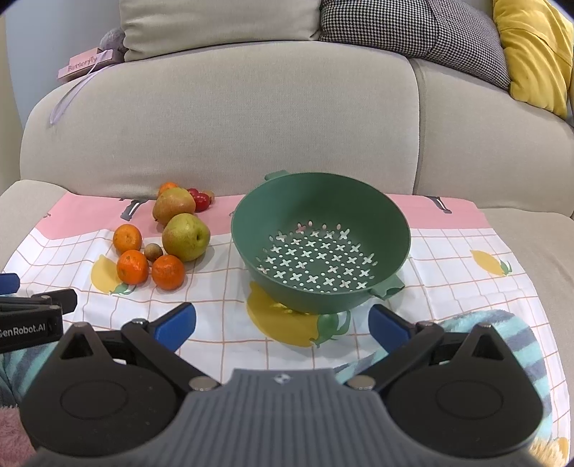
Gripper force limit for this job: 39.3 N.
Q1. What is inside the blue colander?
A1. The colander is green, and it's empty.

Q2. farther from camera: the empty green colander located at (320,244) than the spot at (210,168)? Yes or no?
A2. No.

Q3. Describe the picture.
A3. A black gripper reaches toward a quilted cloth holding a green colander and a group of fruits, with a beige sofa and cushions behind.

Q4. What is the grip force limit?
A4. 39.3 N

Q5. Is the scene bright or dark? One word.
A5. Bright

Q6. Looking at this photo, what's the depth of the spot at (373,153)? Report lengths in cm.
A6. Close to 46.4 centimeters.

Q7. distance from camera to the spot at (331,241)? Report lengths in cm.
A7. 38.4 centimeters from the camera.

Q8. Say the depth of the red fruit located at (198,198). Report lengths in cm.
A8. Roughly 44.3 centimeters.

